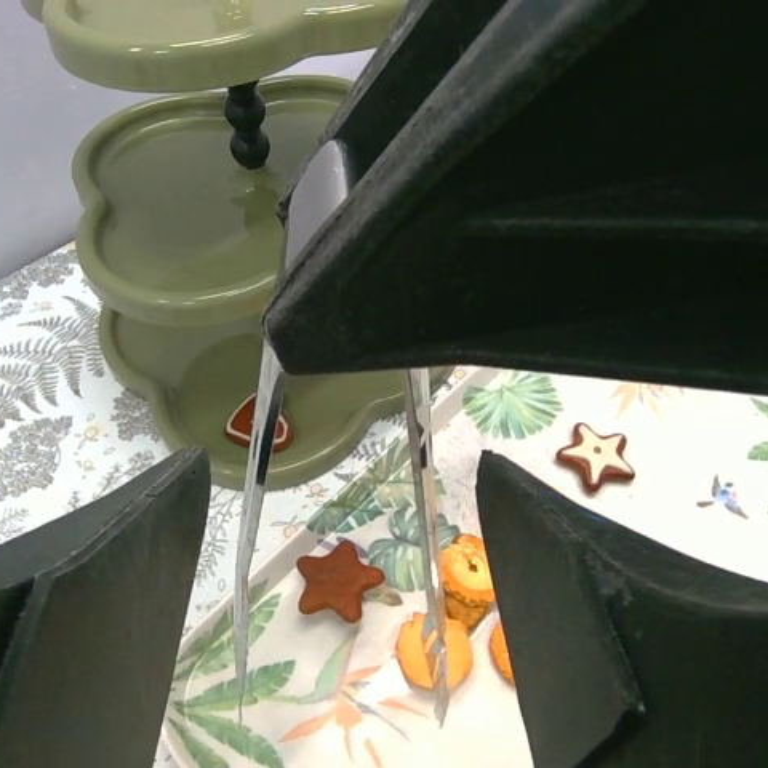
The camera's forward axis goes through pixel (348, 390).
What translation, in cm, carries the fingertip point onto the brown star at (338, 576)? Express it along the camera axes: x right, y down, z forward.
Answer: (-0.5, 9.1, 21.6)
